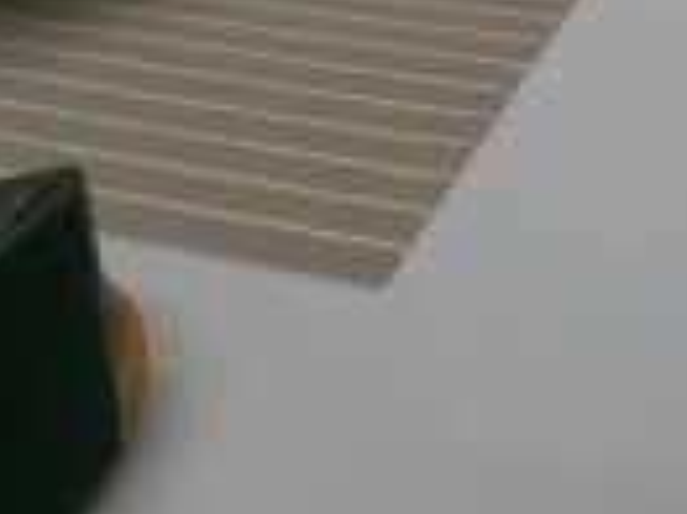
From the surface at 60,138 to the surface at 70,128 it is 0.2 inches.
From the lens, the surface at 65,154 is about 11.1 inches away.
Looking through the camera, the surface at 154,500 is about 7.8 inches away.
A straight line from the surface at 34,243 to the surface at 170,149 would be 8.2 inches long.
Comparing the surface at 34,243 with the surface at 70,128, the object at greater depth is the surface at 70,128.
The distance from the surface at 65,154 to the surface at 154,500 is 4.4 inches.
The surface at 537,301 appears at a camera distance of 8.7 inches.
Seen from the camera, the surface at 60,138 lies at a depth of 11.4 inches.
